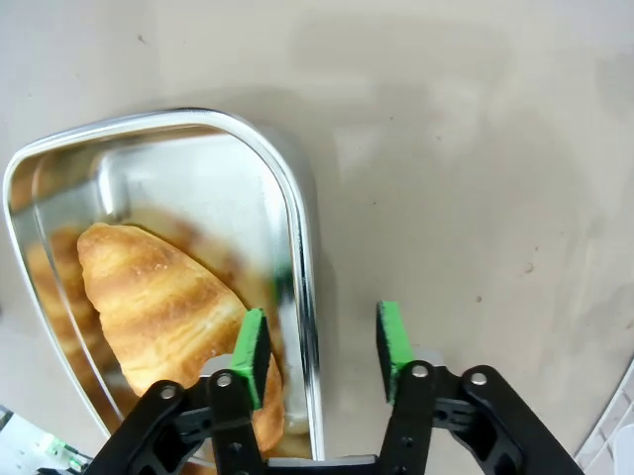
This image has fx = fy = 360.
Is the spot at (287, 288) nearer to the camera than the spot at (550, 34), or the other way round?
the spot at (550, 34)

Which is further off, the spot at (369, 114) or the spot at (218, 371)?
the spot at (369, 114)

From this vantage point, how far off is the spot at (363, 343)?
16.7 cm

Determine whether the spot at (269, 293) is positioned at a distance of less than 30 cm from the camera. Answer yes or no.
yes

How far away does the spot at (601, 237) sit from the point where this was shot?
12.4 cm

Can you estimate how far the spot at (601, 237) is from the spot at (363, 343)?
12.4 cm

